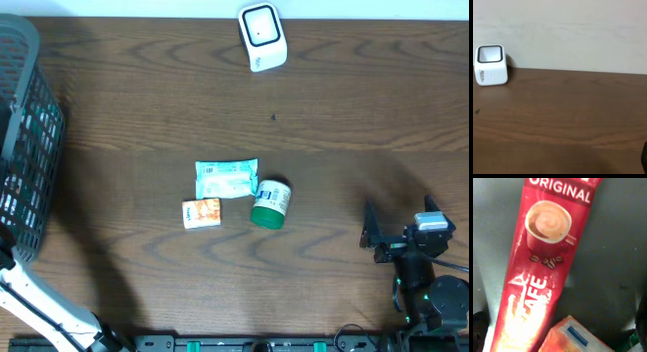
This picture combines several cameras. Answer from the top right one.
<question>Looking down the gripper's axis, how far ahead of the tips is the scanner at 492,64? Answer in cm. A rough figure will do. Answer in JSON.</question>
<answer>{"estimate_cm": 39}</answer>
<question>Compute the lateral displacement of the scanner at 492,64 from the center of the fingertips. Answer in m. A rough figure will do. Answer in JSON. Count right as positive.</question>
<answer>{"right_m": -0.16}</answer>
